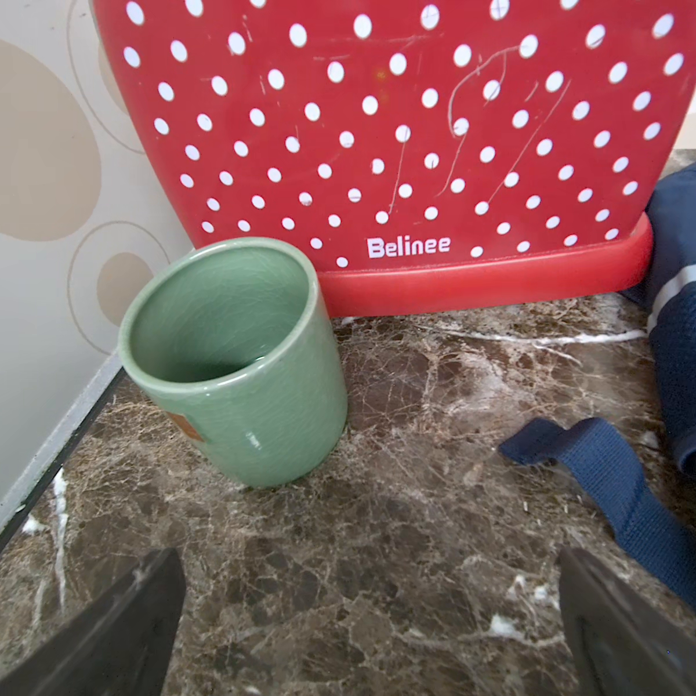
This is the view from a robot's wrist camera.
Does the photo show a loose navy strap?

yes

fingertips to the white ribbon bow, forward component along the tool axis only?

not visible

